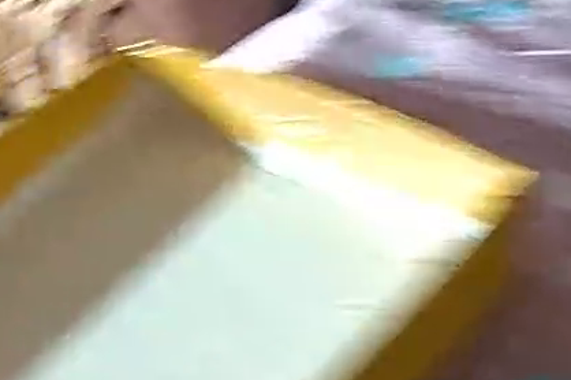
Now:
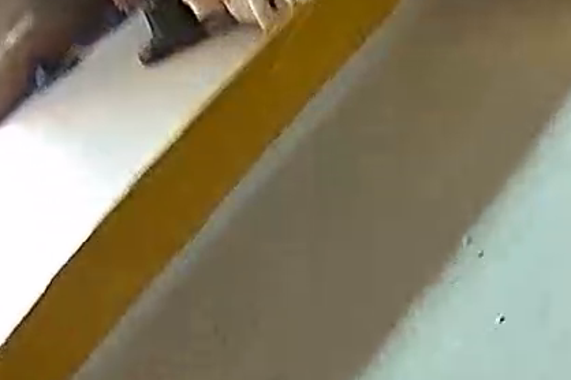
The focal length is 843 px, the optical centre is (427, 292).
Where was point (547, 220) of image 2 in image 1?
[160, 293]
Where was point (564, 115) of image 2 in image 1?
[194, 220]
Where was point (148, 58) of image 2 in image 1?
out of view
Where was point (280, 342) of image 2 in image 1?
out of view
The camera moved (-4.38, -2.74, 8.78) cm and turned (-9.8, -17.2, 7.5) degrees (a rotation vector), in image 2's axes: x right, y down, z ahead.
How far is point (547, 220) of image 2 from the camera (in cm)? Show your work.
Match in image 1: (160, 293)
Lens distortion: too large to triangulate
Depth ≈ 24.3 cm
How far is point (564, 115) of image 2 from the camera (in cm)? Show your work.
Match in image 1: (194, 220)
Lens distortion: too large to triangulate
Depth ≈ 26.2 cm
